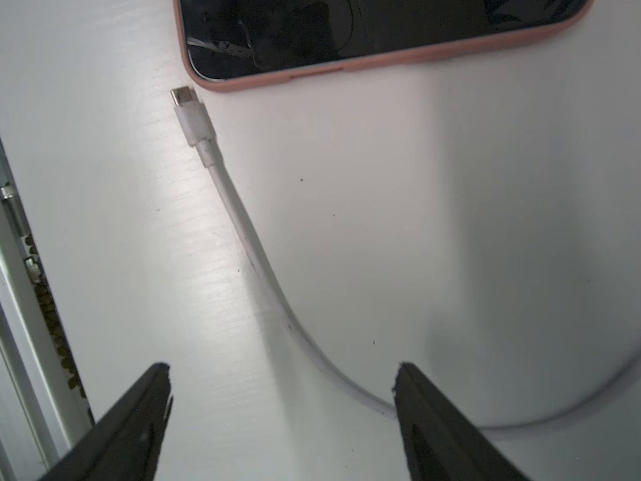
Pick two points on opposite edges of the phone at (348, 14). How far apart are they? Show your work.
Physical size ≈ 14.7 cm
Edge pixels: (175, 14), (582, 14)
Apparent size = 582 − 175 = 407 px
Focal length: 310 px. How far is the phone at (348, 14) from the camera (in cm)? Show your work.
Depth = focal length × physical size ÷ apparent size = 310 × 14.7 ÷ 407 = 11.2 cm
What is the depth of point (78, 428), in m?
0.165
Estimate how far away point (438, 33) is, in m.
0.111
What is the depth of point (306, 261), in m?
0.138
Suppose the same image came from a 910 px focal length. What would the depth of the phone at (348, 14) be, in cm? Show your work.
Depth = focal length × physical size ÷ apparent size = 910 × 14.7 ÷ 407 = 32.9 cm
